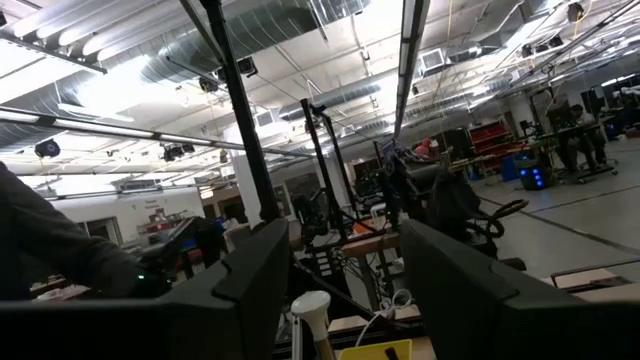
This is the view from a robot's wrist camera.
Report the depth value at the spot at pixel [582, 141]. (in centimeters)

approximately 528.5 centimeters

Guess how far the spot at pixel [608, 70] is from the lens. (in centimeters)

approximately 550.4 centimeters

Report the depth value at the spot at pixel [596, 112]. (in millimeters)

approximately 5449 millimeters

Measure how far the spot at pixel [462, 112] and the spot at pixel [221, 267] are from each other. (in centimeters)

approximately 650.4 centimeters

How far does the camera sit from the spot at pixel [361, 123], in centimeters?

approximately 576.3 centimeters

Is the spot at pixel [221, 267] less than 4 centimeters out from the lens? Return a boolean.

false

